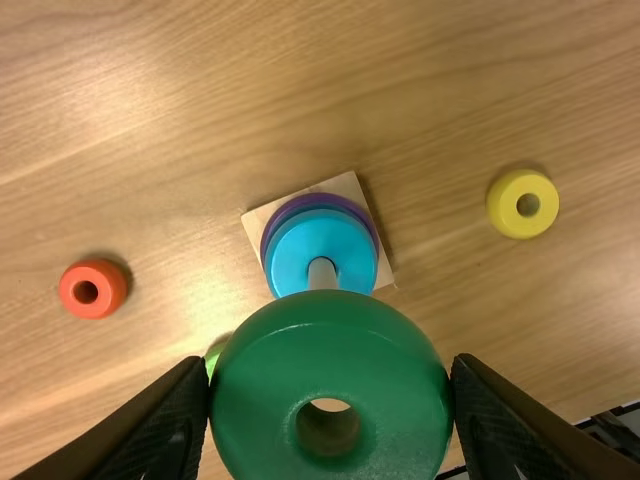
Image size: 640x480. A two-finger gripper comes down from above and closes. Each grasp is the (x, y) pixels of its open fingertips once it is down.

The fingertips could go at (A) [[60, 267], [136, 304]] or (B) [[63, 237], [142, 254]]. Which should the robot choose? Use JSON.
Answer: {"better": "A", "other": "misses"}

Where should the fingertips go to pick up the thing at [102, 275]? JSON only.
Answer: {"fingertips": [[74, 246], [123, 322]]}

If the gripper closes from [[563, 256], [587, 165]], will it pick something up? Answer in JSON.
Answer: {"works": false, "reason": "misses"}

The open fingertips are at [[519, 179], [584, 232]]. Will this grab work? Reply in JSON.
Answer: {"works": false, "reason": "finger_hits_object"}

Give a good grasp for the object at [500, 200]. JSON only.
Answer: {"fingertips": [[506, 249], [525, 156]]}

